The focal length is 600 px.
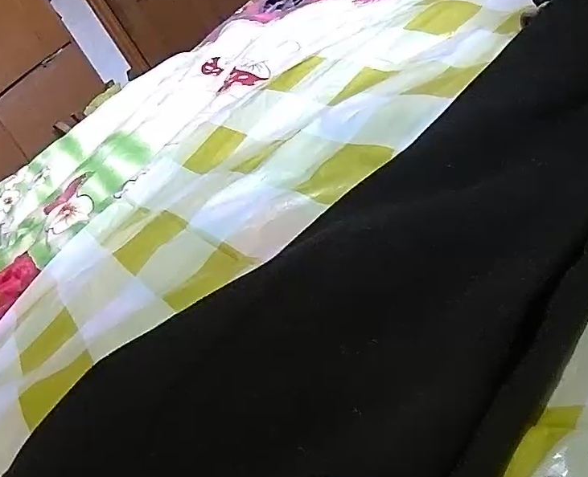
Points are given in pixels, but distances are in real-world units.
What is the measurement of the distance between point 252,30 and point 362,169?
70.1cm

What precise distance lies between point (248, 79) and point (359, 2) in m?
0.228

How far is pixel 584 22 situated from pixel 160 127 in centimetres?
53.8

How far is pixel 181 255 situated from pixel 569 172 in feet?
0.848

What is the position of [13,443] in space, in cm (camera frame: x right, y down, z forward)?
(-16.5, 11.1, 30.6)

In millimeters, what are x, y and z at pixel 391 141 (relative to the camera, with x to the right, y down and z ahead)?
(61, -63, 379)

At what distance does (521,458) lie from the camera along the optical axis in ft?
0.489

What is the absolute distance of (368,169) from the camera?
37.1 centimetres

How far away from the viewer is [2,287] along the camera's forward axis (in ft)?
1.948

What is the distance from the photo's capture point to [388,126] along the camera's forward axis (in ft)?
1.309

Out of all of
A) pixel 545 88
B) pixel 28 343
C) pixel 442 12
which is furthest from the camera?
pixel 442 12

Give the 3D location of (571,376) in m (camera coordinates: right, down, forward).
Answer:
(0.084, 0.039, 0.164)

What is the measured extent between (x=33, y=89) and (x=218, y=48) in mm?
1507

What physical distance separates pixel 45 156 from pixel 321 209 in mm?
832

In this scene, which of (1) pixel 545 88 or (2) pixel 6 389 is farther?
(2) pixel 6 389

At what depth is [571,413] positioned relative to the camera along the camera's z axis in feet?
0.502

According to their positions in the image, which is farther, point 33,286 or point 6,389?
point 33,286

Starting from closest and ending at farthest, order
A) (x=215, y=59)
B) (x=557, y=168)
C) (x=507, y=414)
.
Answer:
(x=507, y=414)
(x=557, y=168)
(x=215, y=59)

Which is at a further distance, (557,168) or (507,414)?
(557,168)

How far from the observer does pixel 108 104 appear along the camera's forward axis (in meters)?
1.088

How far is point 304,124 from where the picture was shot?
48.8 centimetres

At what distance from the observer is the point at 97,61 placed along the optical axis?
2833 millimetres

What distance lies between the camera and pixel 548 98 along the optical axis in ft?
0.854
